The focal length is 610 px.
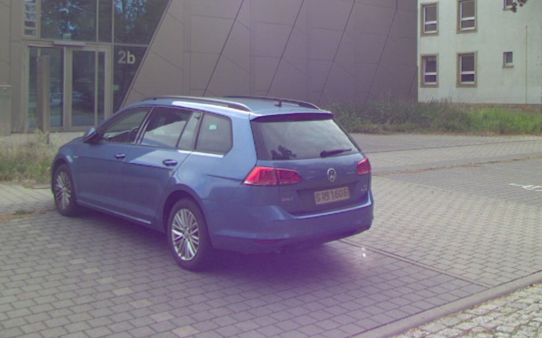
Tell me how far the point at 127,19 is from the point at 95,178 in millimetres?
36431

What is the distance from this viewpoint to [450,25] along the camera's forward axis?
39773 mm

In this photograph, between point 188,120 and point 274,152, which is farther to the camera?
point 188,120

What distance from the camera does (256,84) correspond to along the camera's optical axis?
22.0 metres

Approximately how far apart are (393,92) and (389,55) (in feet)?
5.17

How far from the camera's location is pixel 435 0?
4043 centimetres

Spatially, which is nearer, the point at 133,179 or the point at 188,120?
the point at 188,120

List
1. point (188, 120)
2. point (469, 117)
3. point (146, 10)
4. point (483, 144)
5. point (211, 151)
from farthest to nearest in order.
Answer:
point (146, 10), point (469, 117), point (483, 144), point (188, 120), point (211, 151)

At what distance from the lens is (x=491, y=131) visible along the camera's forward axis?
21332 millimetres

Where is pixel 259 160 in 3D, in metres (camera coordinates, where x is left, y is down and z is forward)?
(0.09, -0.08, 5.02)

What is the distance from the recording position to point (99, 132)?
6804 mm

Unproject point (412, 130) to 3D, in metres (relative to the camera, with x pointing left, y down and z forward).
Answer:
(-4.84, -1.29, 20.89)

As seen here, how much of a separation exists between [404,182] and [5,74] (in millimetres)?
11679

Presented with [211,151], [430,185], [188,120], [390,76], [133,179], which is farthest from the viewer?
[390,76]

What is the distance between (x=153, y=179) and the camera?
234 inches

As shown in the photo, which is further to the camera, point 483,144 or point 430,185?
point 483,144

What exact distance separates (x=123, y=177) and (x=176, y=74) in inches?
552

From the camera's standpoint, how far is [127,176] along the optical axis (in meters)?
6.24

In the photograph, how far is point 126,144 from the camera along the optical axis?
6378 mm

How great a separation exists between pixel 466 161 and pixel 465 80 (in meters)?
27.8

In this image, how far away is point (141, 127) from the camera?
20.9ft

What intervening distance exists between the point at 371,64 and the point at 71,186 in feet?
66.1

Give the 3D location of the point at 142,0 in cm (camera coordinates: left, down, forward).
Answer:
(970, -1220, 4500)
